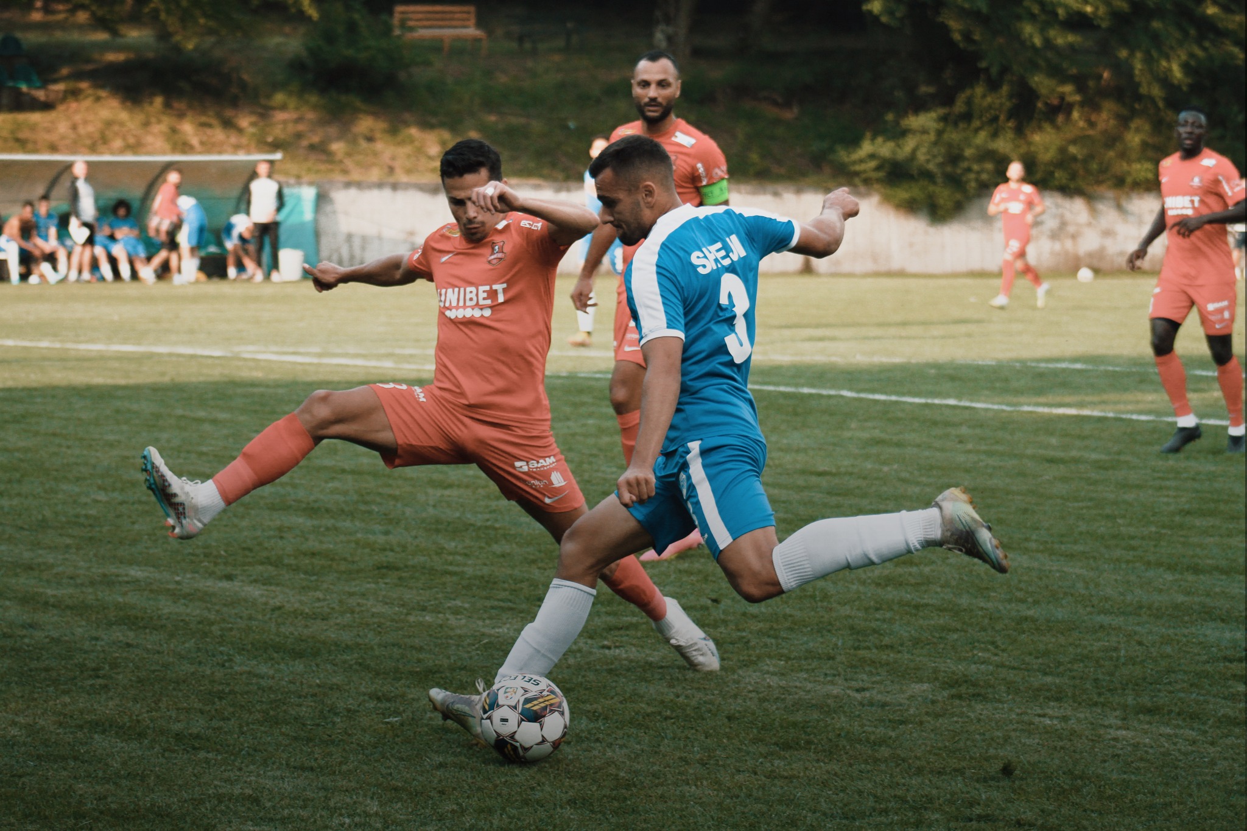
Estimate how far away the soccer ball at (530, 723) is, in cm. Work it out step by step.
Opposite edges: (480, 719), (569, 719)
True span ≈ 25.7 cm
Span in pixels = 569 − 480 = 89 px
Focal length ≈ 2590 px
Depth = focal length × true span ÷ span in pixels = 2590 × 25.7 ÷ 89 = 747.9 cm
